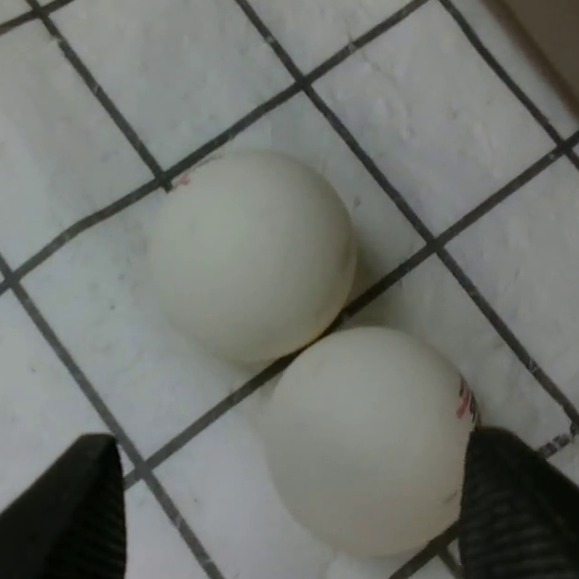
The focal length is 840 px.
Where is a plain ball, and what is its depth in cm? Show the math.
Position in the image: (251, 252)
Edges: (225, 156), (280, 356)
Size in the image = sqrt((280 - 225)^2 + (356 - 156)^2) = 207 px
Actual size ≈ 3.9 cm
Depth = focal length * actual size / size in the image = 840 * 3.9 / 207 = 15.8 cm
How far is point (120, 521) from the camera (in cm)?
11.2
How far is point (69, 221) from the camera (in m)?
0.181
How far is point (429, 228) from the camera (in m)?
0.187
